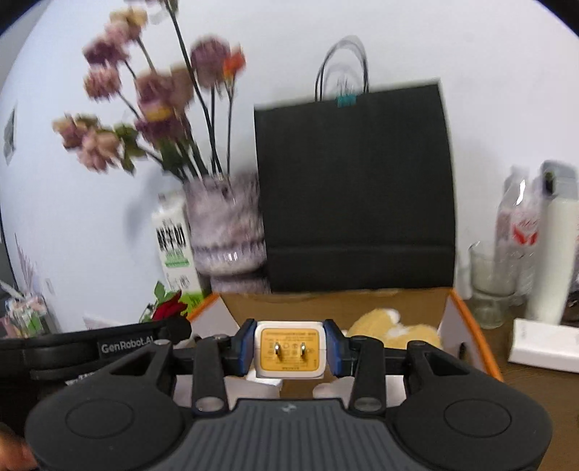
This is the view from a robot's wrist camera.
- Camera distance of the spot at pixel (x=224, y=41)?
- 38.5 cm
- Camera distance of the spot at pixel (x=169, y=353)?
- 8.2 cm
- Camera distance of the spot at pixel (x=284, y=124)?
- 32.4 cm
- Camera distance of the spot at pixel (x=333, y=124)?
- 30.7 cm
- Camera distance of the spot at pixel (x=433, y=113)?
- 24.3 cm
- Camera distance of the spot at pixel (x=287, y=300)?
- 36.7 cm
